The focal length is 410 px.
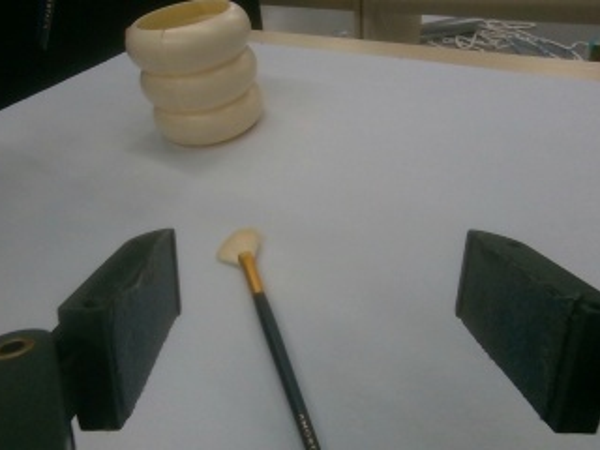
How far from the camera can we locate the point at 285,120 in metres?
0.375

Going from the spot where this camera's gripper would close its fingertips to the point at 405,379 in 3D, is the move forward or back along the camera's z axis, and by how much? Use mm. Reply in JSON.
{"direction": "forward", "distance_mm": 70}

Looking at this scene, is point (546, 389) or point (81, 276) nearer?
point (546, 389)

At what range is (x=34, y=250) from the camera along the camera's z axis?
0.279 m

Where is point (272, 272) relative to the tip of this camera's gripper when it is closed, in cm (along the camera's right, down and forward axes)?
(-2.0, 2.2, 12.7)

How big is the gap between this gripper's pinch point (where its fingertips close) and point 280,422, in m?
0.101

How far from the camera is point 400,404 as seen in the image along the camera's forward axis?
17.6cm

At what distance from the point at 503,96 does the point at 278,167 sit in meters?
0.208

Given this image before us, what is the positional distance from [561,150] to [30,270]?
37.5 cm

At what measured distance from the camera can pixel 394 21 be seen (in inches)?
72.74

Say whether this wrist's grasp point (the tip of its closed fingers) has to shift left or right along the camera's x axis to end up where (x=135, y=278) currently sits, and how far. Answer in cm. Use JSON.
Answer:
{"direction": "left", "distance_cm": 3.4}

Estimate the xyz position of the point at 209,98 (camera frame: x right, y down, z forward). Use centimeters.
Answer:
(-7.4, -10.3, 32.7)

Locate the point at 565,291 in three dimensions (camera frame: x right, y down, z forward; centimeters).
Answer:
(4.6, 1.2, 7.2)

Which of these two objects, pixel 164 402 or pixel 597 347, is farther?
pixel 164 402

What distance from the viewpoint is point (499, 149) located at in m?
0.304

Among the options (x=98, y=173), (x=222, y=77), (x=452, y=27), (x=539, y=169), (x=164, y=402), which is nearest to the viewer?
(x=164, y=402)

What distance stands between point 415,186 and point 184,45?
0.196 meters

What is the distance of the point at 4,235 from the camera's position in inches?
11.65

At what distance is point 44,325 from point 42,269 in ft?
0.170

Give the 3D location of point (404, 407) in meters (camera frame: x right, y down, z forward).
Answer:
(0.044, 0.078, 0.174)

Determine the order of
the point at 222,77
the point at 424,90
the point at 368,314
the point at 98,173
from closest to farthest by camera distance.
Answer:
the point at 368,314 → the point at 222,77 → the point at 98,173 → the point at 424,90

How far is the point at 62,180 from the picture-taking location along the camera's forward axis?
344 millimetres

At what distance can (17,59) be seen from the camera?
0.502m

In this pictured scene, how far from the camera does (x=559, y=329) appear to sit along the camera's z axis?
7.1cm

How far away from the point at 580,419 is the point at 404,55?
51.4 centimetres

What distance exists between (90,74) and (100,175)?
279 mm

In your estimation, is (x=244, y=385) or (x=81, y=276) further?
(x=81, y=276)
